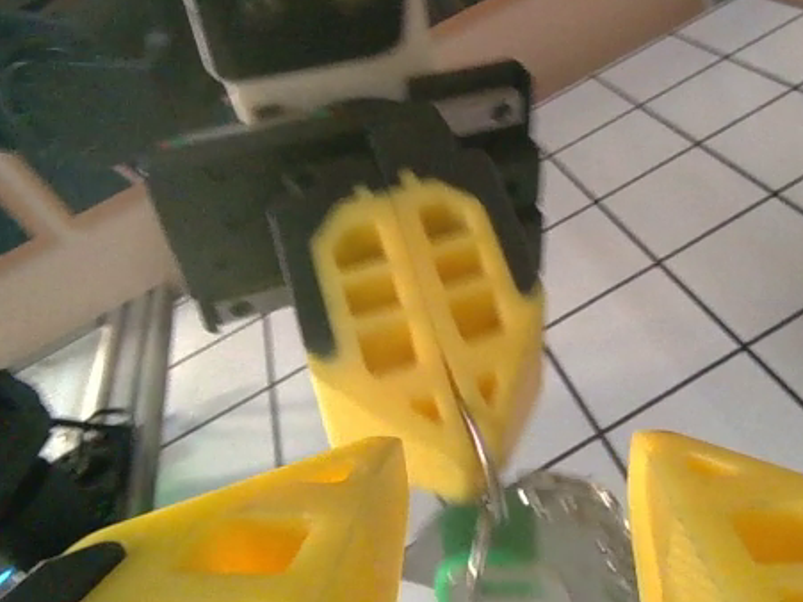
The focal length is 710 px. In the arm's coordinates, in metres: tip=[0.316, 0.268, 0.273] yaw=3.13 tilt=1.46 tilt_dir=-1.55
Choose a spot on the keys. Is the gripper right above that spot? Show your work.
Keys: at (476, 588)
Going straight down, the gripper lands: below the image
Offset right in the image ≈ -0.024 m
Offset up in the image ≈ 0.012 m
Image right, in the arm's axes = (cos(yaw), sin(yaw)) = (cos(3.13), sin(3.13)) = (-1.000, 0.012)
Image up, in the arm's axes = (-sin(yaw), cos(yaw)) = (-0.012, -1.000)
Move = offset right * image right + offset up * image up = -0.024 * (-1.000, 0.012) + 0.012 * (-0.012, -1.000) = (0.024, -0.012) m
Target = tip + move = (0.316, 0.268) + (0.024, -0.012) = (0.340, 0.256) m
Length of the move = sqrt(0.024^2 + (-0.012)^2) = 0.027 m
Lined up (within 0.02 m)? 0.027 >= 0.02, so no
